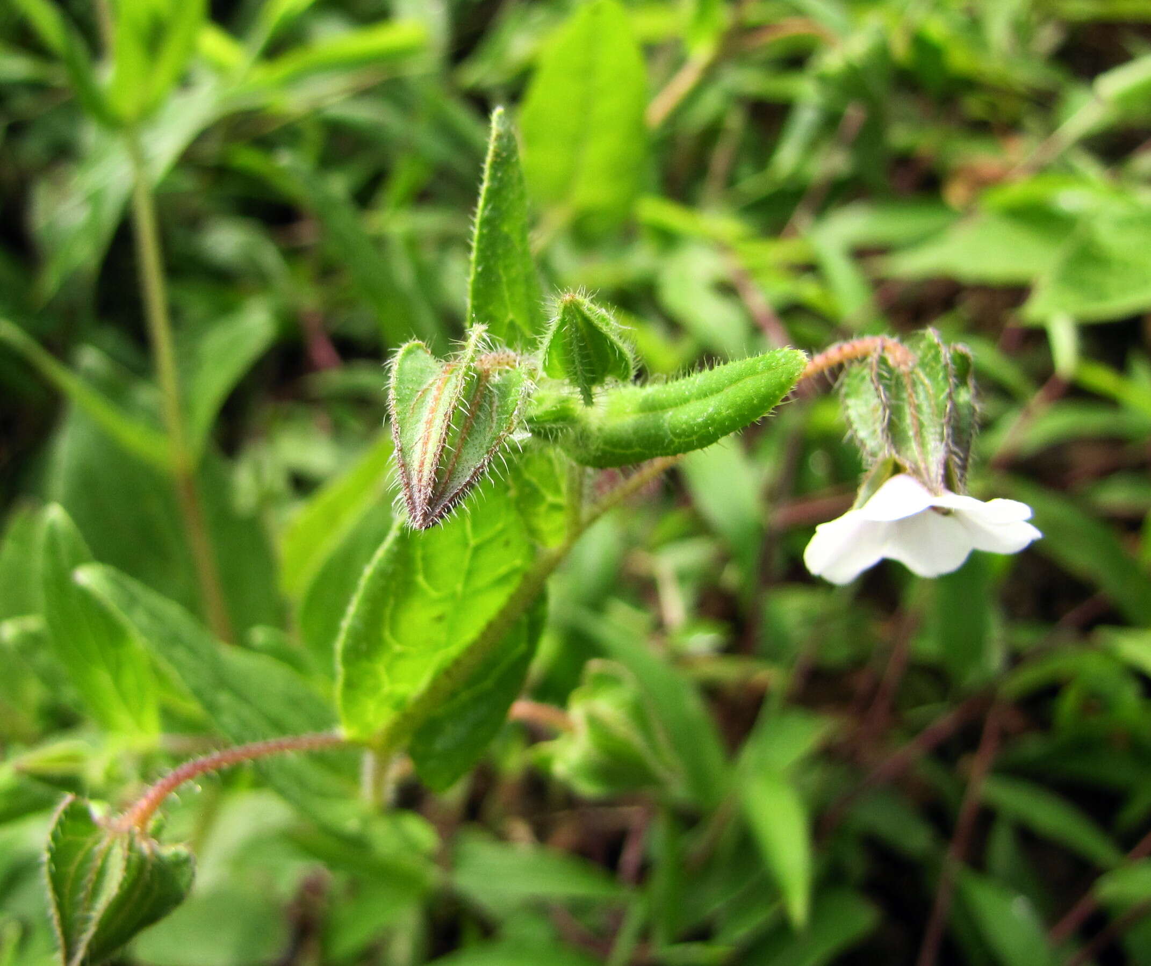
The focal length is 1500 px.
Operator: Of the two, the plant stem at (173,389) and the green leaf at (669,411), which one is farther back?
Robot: My answer is the plant stem.
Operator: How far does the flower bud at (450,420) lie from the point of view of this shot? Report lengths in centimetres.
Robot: The depth is 9.6 centimetres.
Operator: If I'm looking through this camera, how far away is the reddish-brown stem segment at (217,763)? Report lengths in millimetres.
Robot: It's roughly 109 millimetres from the lens.
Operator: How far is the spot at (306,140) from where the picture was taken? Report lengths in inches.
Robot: I'd estimate 8.6 inches.
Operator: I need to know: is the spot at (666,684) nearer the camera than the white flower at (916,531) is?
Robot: no
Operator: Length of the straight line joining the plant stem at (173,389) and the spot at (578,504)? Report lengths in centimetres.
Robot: Best guess: 6.9 centimetres.
